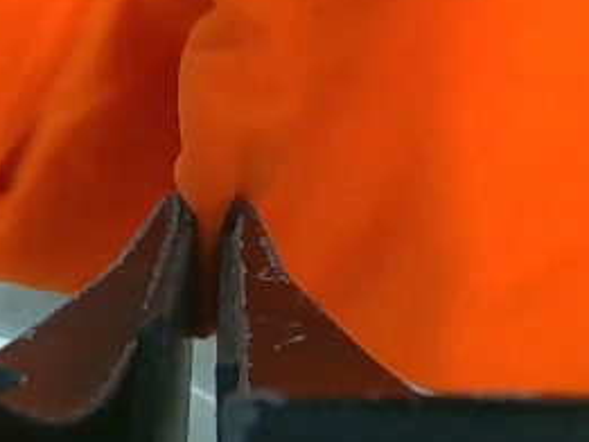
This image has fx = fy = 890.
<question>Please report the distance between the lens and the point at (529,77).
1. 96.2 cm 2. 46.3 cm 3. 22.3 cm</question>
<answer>3</answer>
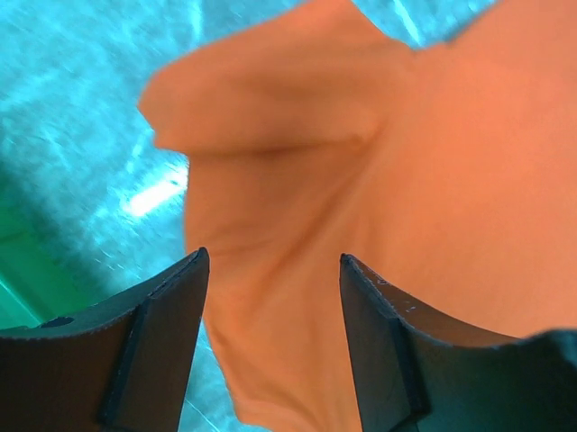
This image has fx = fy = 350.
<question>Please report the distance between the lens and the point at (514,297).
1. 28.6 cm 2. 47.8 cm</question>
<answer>1</answer>
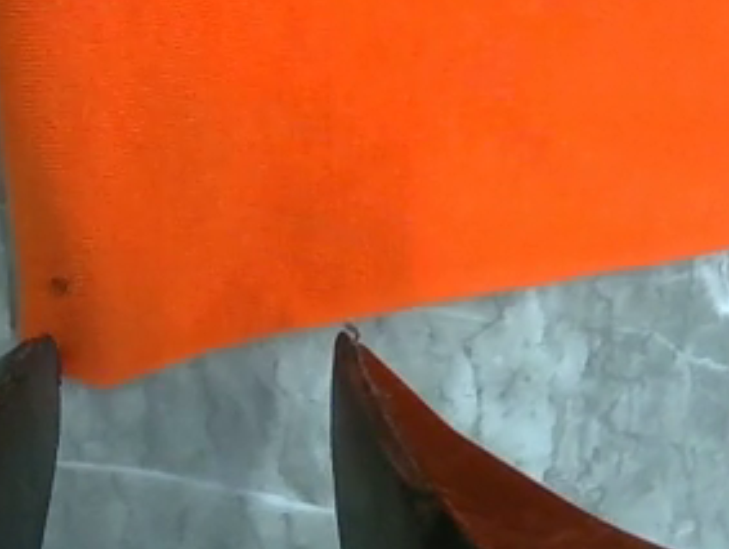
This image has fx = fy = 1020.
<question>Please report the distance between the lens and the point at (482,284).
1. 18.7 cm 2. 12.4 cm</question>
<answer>1</answer>
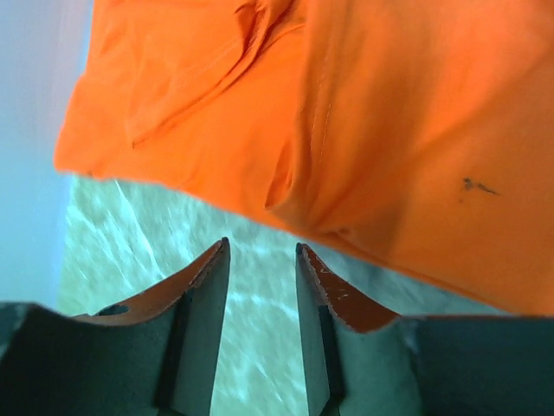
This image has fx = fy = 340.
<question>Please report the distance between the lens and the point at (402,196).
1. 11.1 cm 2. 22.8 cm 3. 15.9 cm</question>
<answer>3</answer>
